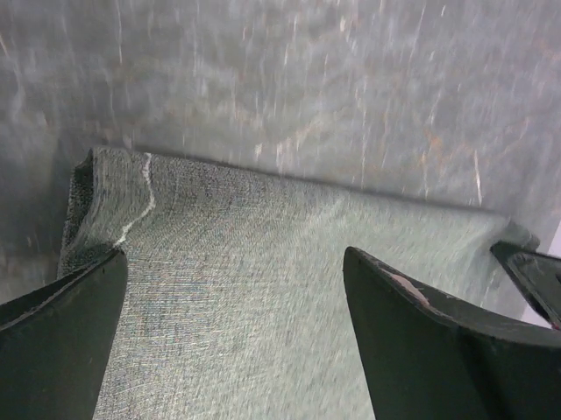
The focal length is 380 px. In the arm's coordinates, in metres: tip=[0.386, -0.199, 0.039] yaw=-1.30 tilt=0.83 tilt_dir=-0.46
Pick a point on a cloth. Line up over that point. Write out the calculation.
Cloth: at (235, 346)
Spot straight below the gripper: (195, 237)
Offset right in the picture ≈ 0.025 m
Offset up in the picture ≈ -0.072 m
Picture right, in the arm's axes = (cos(yaw), sin(yaw)) = (cos(-1.30), sin(-1.30)) = (0.267, -0.964)
Picture up, in the arm's axes = (-sin(yaw), cos(yaw)) = (0.964, 0.267)
Move = offset right · picture right + offset up · picture up = 0.025 · (0.267, -0.964) + (-0.072) · (0.964, 0.267) = (-0.063, -0.043) m
Target = tip + move = (0.386, -0.199) + (-0.063, -0.043) = (0.323, -0.242) m
Distance to move = √((-0.063)² + (-0.043)²) = 0.076 m
Lined up before moving (within 0.02 m)? 0.076 ≥ 0.02, so no
